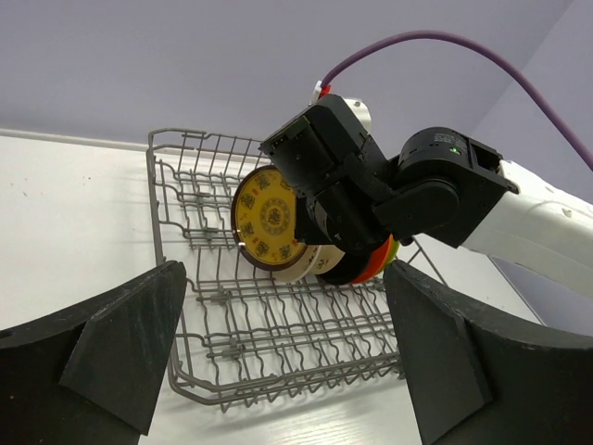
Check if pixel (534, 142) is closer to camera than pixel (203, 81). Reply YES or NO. NO.
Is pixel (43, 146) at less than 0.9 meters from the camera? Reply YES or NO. YES.
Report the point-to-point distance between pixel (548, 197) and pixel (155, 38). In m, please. 0.595 meters.
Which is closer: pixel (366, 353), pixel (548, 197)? Pixel (548, 197).
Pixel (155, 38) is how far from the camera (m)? 0.578 meters.
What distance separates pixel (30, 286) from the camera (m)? 0.428 meters.
